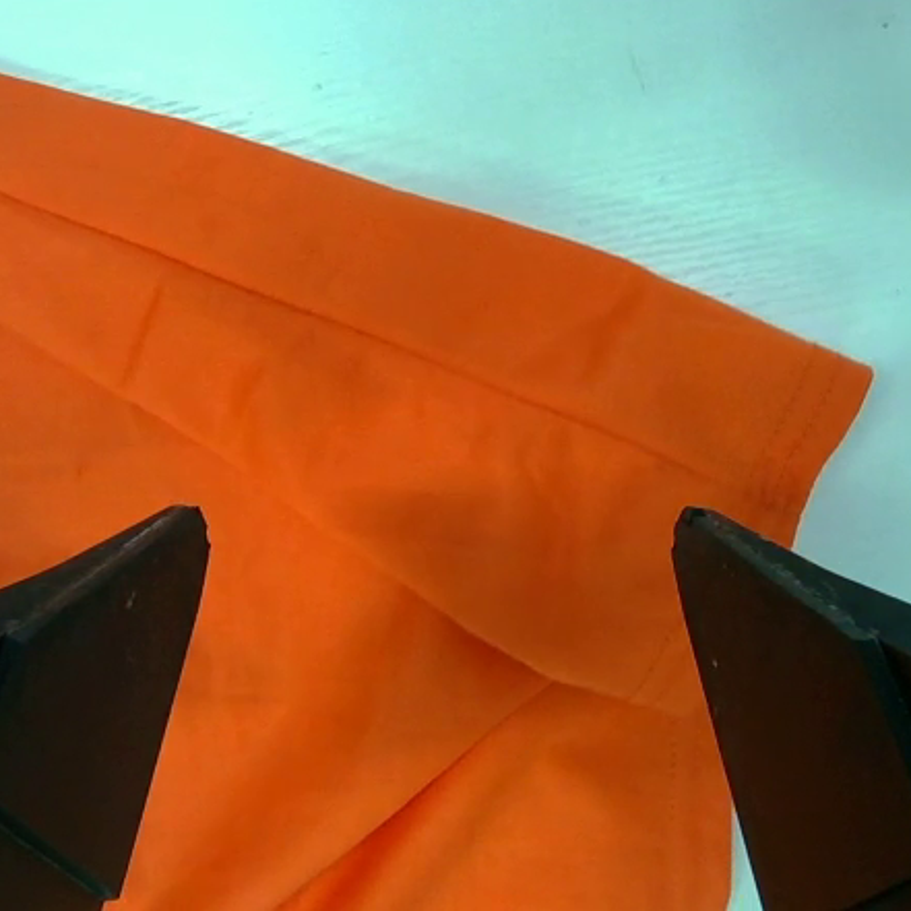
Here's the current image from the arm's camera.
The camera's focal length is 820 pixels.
**Question:** what sideways move puts the gripper in line with the orange cloth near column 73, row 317? Round it.
**Answer:** From here, 10 cm left.

**Question:** Would the hand remain short of the orange cloth following a 15 cm forward move along its axis? Write 1 for yes and 0 for no.
**Answer:** 0

